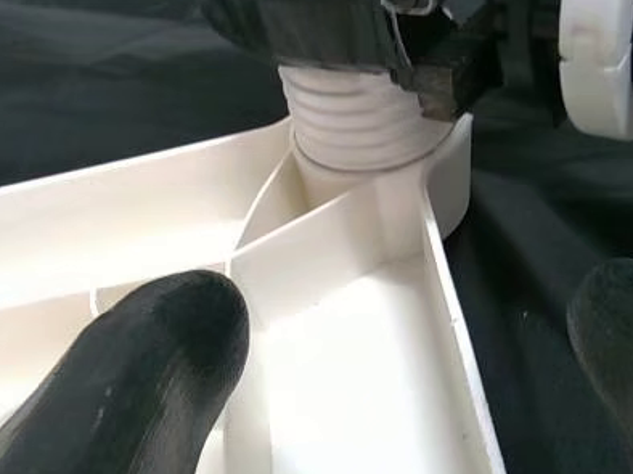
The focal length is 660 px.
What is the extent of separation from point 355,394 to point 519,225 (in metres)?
0.073

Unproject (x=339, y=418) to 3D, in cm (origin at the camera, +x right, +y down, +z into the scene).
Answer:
(0.6, 4.2, 15.0)

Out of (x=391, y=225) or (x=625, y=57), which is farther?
(x=391, y=225)

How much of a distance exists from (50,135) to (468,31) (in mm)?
183

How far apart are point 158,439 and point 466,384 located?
0.082m

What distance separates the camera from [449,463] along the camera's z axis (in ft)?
0.448

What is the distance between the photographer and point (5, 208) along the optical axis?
0.634 feet

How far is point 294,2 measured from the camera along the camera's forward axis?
0.134 m

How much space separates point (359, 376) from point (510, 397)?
37 mm

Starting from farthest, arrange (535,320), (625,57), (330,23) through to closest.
1. (535,320)
2. (330,23)
3. (625,57)

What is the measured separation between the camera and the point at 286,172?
18.6 centimetres

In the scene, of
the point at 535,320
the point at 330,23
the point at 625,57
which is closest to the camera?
the point at 625,57

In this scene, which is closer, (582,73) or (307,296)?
(582,73)

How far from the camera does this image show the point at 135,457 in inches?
2.41

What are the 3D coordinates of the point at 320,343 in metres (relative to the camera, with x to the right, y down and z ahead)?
(0.001, 0.027, 0.165)

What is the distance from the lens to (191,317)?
0.279 feet

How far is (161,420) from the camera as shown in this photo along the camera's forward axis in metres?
0.067

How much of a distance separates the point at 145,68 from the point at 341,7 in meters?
0.174

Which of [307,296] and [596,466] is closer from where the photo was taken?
[596,466]

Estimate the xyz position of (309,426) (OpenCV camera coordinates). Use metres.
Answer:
(-0.002, 0.044, 0.150)

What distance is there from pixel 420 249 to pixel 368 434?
5.6 cm

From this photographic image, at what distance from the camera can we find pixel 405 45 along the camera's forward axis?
0.410 feet

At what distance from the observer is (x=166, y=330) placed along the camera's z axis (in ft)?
0.256
